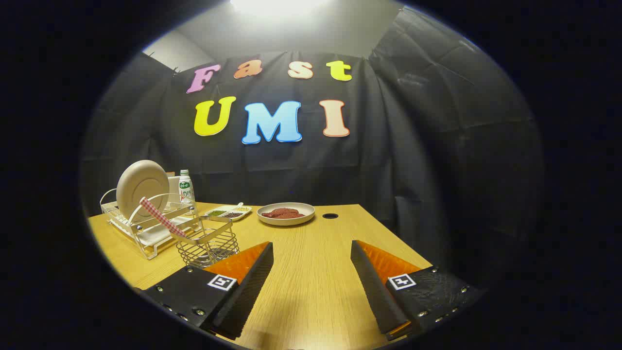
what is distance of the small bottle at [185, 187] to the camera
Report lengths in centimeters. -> 46.0 centimeters
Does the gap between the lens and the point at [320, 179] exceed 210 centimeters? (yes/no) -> no
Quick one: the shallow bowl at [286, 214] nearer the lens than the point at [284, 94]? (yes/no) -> yes
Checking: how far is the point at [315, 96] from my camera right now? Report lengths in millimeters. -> 863 millimeters
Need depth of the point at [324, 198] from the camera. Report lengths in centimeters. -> 90.1 centimeters
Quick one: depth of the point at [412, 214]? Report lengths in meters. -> 0.751 meters
